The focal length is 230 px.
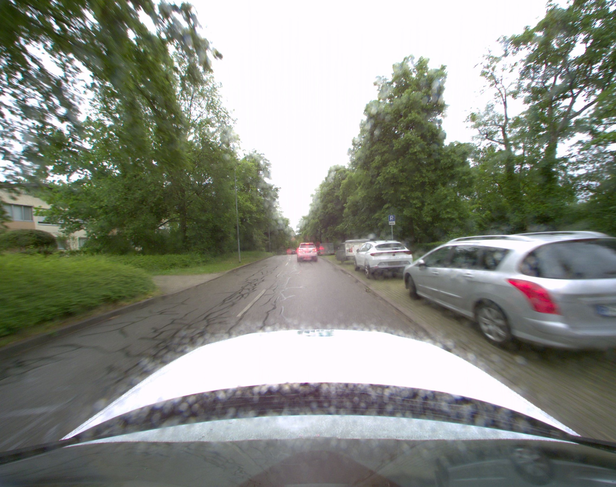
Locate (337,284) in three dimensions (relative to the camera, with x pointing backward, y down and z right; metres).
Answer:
(-8.49, 1.53, 0.93)

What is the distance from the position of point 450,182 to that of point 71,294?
64.6ft

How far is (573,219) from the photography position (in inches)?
648

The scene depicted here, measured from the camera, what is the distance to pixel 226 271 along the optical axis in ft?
47.7

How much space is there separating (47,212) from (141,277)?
55.9ft

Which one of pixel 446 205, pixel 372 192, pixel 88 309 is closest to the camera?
pixel 88 309

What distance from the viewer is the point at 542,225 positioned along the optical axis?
17.3m

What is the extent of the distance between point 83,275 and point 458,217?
18370 mm

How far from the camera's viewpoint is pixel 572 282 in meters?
2.60

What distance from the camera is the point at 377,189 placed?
17200 mm

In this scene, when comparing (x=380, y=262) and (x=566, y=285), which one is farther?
(x=380, y=262)

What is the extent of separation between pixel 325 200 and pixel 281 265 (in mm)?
26381

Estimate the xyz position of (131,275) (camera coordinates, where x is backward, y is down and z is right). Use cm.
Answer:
(-784, 111, -616)

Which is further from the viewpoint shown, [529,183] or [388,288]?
[529,183]

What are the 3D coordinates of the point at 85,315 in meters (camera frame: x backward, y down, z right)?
(-5.53, 1.73, -5.43)

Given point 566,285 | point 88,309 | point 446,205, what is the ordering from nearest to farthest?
1. point 566,285
2. point 88,309
3. point 446,205

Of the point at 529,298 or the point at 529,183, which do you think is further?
the point at 529,183

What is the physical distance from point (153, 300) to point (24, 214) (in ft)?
99.4

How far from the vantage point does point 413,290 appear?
18.9 ft

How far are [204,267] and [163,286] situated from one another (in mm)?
6163

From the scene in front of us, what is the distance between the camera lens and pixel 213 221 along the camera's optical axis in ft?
62.7

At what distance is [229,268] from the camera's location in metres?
15.9

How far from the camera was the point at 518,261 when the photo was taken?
3.02 metres
